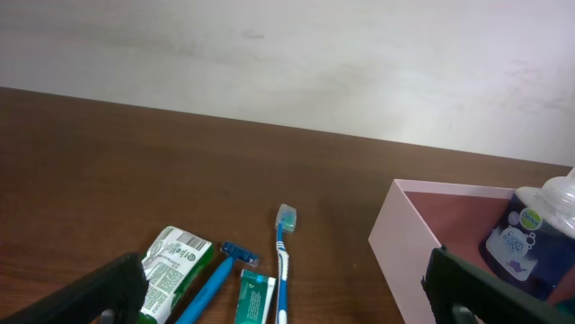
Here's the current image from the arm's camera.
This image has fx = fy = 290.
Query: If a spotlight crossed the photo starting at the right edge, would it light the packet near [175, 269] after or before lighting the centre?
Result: after
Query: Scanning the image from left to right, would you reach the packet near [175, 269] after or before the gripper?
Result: before
